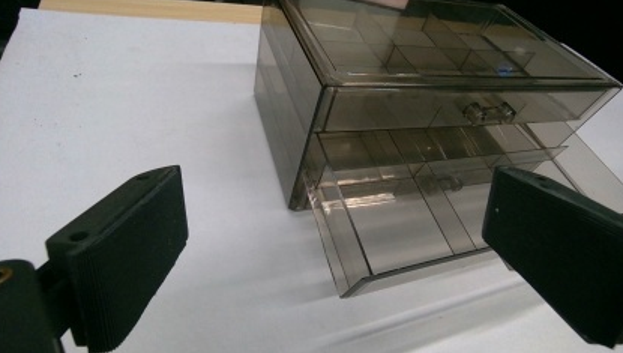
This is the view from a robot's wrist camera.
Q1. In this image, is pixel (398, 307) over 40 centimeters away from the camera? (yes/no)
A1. no

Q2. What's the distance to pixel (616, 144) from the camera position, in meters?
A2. Its depth is about 0.394 meters.

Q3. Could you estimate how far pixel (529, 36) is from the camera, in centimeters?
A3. Depth: 27.2 centimeters.

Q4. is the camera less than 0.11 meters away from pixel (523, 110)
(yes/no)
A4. no

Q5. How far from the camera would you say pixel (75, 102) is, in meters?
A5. I'd say 0.248 meters.

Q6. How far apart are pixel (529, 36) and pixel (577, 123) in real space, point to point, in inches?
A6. Roughly 3.3 inches in a straight line.

